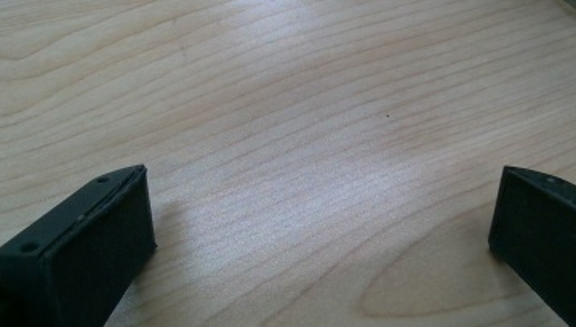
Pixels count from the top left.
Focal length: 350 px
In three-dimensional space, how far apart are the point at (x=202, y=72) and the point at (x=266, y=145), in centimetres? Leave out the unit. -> 3.7
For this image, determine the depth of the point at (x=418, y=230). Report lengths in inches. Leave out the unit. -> 3.9
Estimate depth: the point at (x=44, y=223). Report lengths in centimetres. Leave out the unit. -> 6.2
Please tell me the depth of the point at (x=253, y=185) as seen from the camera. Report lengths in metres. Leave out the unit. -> 0.104
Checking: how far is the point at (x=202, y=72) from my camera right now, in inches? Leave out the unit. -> 4.8
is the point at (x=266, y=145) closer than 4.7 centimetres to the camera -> no
